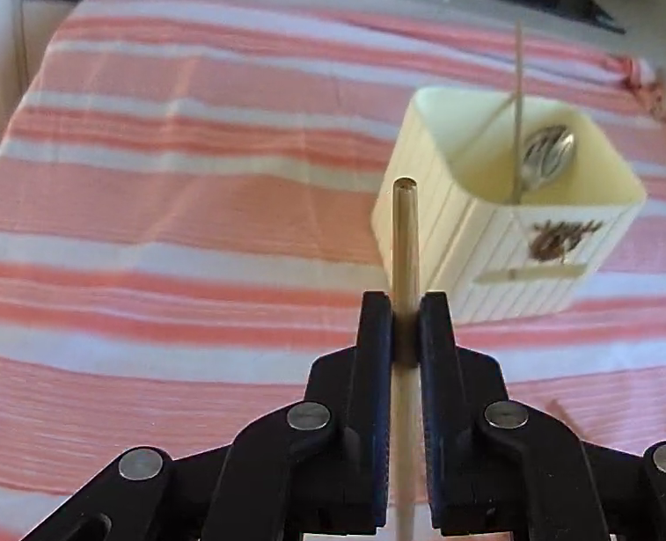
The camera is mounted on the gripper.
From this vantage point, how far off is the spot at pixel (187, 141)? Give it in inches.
~18.3 in.
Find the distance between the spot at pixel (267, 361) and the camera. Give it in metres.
~0.347 m.
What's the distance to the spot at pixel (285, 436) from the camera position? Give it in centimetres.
~7.5 cm.
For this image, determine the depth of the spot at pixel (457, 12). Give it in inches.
~26.3 in.
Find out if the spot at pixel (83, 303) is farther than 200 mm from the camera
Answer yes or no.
Yes.
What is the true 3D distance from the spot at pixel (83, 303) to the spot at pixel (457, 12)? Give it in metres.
~0.601 m.
